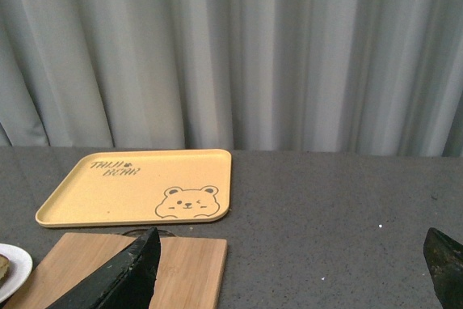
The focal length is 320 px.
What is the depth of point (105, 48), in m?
0.630
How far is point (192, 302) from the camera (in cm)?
36.4
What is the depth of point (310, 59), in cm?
64.9
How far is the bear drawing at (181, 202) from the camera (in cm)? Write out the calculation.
Real size ≈ 9.7 cm
Opposite edges: (160, 203), (216, 202)
Apparent size = √((216 − 160)² + (203 − 202)²) = 56 px
Depth = focal length × real size ÷ apparent size = 320 × 9.7 ÷ 56 = 55.4 cm
